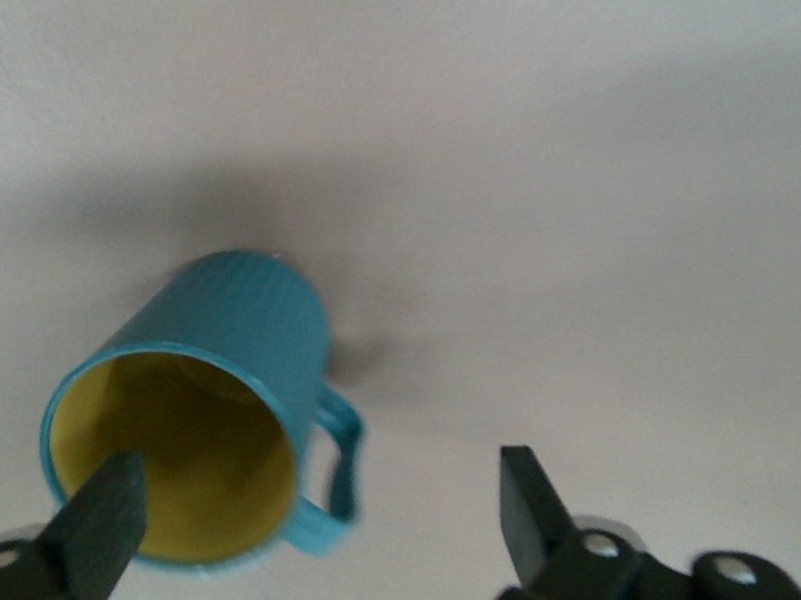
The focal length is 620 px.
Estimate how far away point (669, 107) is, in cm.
23.0
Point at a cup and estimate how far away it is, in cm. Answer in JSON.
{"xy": [209, 385], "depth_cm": 26.5}
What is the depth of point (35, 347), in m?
0.279
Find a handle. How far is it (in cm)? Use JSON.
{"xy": [316, 529], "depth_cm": 21.5}
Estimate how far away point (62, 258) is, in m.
0.264
